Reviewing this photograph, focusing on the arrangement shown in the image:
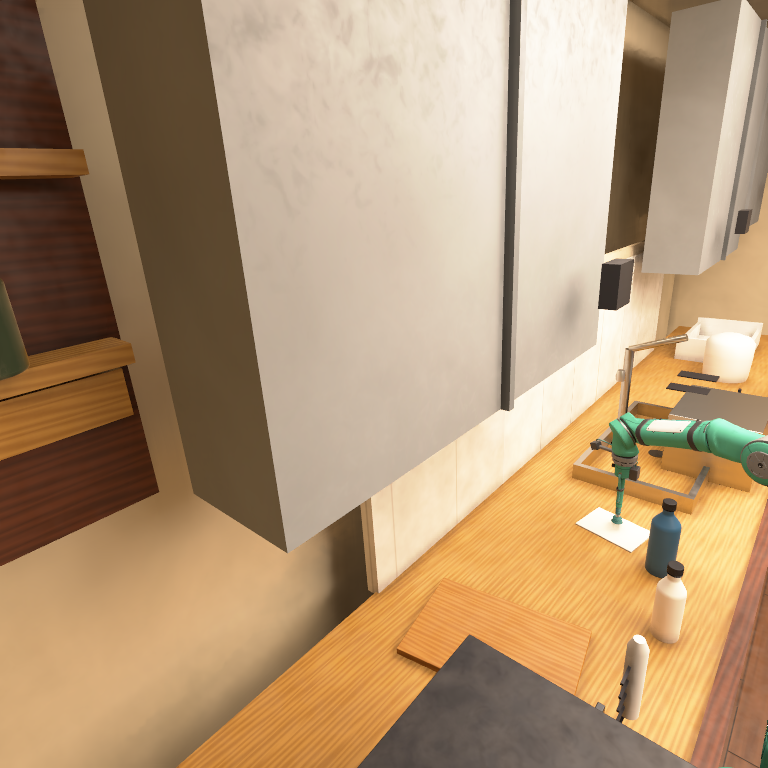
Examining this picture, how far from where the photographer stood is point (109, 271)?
89.9cm

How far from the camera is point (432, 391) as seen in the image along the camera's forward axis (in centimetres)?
84.8

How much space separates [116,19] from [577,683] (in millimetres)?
1341

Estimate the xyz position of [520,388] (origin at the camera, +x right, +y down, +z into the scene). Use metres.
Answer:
(0.298, 0.010, 1.104)

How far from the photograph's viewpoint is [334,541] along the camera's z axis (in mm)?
1505

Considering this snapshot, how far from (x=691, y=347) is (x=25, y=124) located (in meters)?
3.125

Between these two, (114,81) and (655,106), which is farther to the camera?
(655,106)

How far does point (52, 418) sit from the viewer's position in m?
0.741

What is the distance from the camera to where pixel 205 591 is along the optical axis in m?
1.188

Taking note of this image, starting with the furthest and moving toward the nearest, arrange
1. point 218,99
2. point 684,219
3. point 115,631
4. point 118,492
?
point 684,219
point 115,631
point 118,492
point 218,99

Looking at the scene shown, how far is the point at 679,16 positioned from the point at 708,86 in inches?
12.03

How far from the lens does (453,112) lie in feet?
2.456

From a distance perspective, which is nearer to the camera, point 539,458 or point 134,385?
point 134,385

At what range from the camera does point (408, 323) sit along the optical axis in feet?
2.506

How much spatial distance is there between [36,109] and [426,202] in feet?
1.782

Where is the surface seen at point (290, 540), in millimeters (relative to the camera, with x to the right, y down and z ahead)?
(-123, 205, 664)

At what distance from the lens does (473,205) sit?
834 millimetres

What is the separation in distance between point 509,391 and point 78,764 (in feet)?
3.807

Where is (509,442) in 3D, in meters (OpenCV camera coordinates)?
(0.446, 0.208, 1.799)

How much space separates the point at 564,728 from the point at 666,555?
0.789 metres

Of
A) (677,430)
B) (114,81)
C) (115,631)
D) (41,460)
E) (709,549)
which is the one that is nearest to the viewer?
(114,81)

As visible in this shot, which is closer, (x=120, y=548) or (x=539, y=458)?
(x=120, y=548)

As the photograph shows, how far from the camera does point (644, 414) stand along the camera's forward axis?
2266mm
